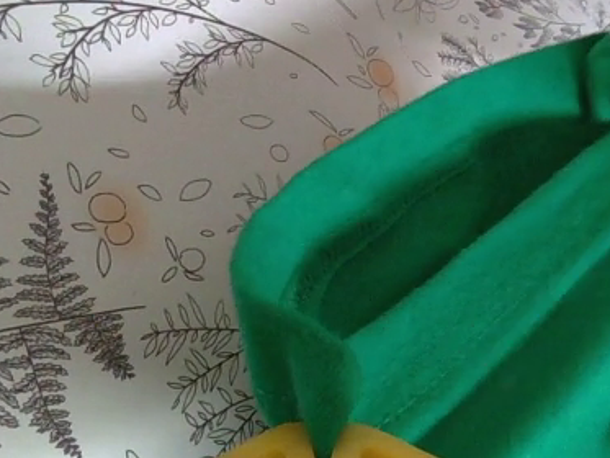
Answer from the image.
Looking through the camera, the point at <421, 40> is about twenty-five centimetres away.
The estimated depth of the point at <576, 85> from the camera is sixteen centimetres.
The estimated depth of the point at <355, 71> from the camera is twenty-two centimetres.
